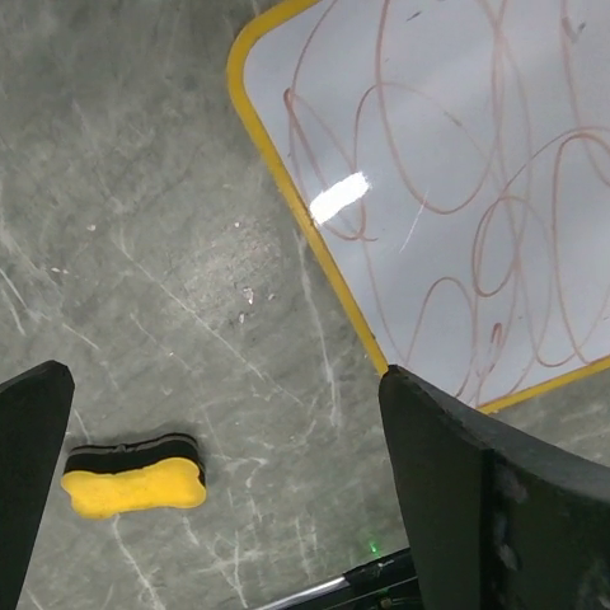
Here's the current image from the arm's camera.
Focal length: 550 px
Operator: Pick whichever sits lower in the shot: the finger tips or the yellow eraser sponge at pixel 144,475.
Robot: The yellow eraser sponge at pixel 144,475.
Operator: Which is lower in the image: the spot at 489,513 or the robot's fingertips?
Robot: The spot at 489,513.
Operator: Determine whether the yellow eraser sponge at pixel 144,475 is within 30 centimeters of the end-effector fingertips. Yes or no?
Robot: Yes.
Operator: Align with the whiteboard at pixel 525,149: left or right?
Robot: Right.
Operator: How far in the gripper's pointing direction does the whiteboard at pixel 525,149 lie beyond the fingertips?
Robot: 10.0 centimeters.
